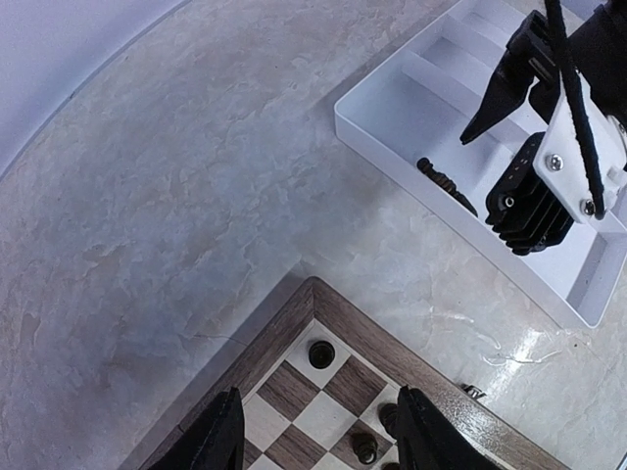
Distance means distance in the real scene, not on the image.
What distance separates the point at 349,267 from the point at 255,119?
0.505 feet

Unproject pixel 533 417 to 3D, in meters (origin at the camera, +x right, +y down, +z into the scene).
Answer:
(0.173, 0.144, 0.209)

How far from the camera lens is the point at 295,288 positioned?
9.83 inches

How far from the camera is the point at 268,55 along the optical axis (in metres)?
0.316

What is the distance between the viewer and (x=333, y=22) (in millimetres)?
327

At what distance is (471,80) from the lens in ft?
0.964

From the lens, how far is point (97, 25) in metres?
0.315

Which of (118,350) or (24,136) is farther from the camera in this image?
(24,136)

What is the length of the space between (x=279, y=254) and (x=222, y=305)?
5.8 cm

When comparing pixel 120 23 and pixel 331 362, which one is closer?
pixel 331 362

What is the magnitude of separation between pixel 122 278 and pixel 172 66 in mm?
228

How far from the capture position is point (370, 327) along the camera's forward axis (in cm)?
21.5

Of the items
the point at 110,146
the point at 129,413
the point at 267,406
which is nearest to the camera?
the point at 267,406

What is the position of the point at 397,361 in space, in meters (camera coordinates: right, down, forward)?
(0.053, 0.081, 0.208)

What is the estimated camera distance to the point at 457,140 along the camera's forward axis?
0.904ft

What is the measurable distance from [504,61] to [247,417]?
269 millimetres

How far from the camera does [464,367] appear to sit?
226 millimetres

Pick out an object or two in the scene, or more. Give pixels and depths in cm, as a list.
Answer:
- board [264, 343]: 21.5 cm
